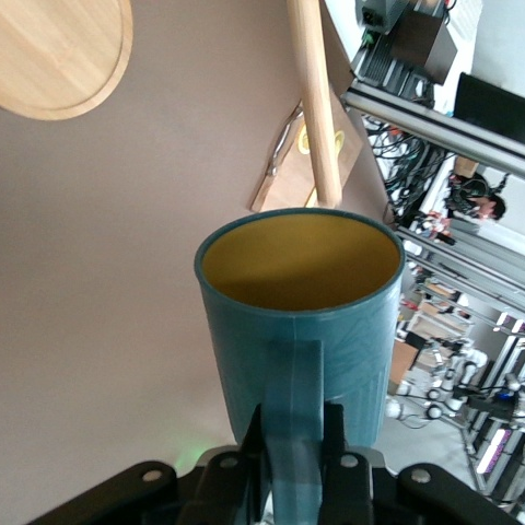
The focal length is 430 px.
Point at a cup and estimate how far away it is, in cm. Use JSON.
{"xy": [301, 281], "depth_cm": 20.7}
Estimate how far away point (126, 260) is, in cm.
47.9
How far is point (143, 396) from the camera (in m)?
0.646
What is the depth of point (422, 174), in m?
1.596
